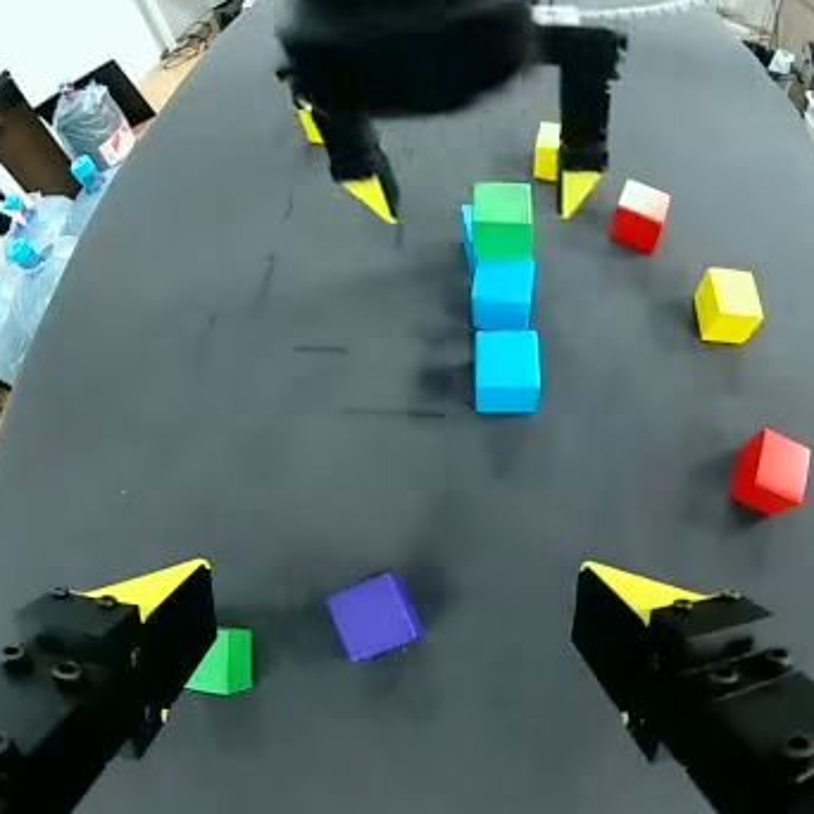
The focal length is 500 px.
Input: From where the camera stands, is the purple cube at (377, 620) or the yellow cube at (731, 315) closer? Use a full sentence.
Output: Comparing how far the purple cube at (377, 620) and the yellow cube at (731, 315) are from the camera, the nearer is the purple cube.
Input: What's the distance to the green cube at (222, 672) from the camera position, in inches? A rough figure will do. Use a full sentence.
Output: The camera is separated from the green cube at (222, 672) by 7 inches.
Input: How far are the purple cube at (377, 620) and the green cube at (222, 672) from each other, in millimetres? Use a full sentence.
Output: The 3D distance between the purple cube at (377, 620) and the green cube at (222, 672) comes to 76 millimetres.
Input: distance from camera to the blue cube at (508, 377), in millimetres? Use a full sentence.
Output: Relative to the camera, the blue cube at (508, 377) sits at a depth of 224 millimetres.
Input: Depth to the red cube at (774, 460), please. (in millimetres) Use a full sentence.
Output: The red cube at (774, 460) appears at a camera distance of 183 millimetres.
